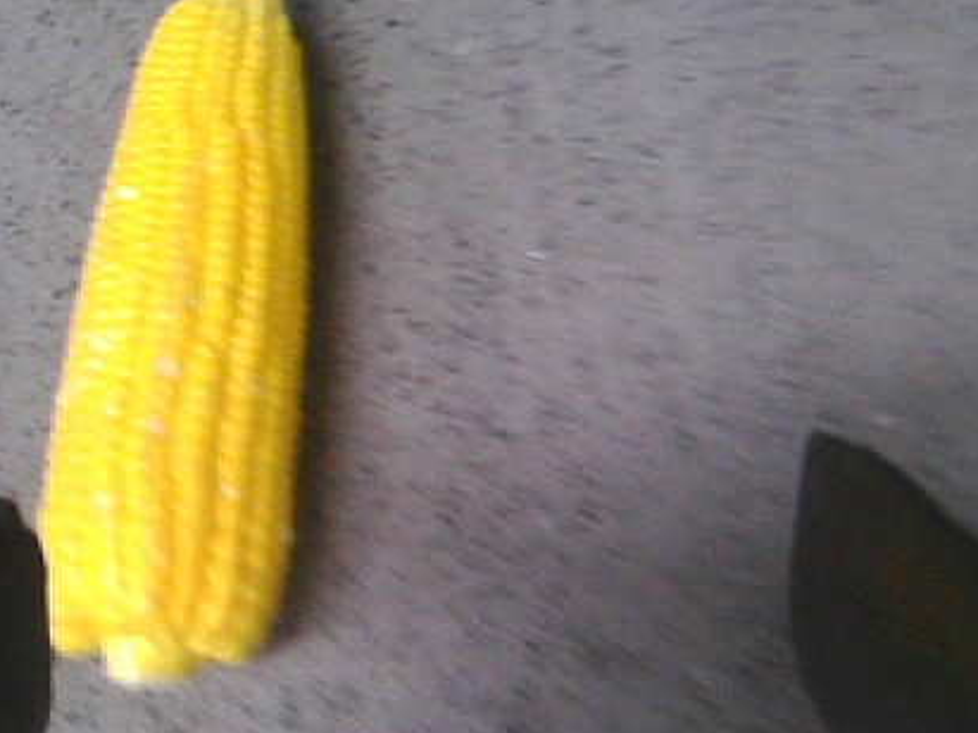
How big is the sideways gap from the hand to the corn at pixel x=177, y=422, and which way (mm)?

Left 49 millimeters.

how far ahead along the gripper direction is the corn
Report lengths in mm.

111 millimeters.

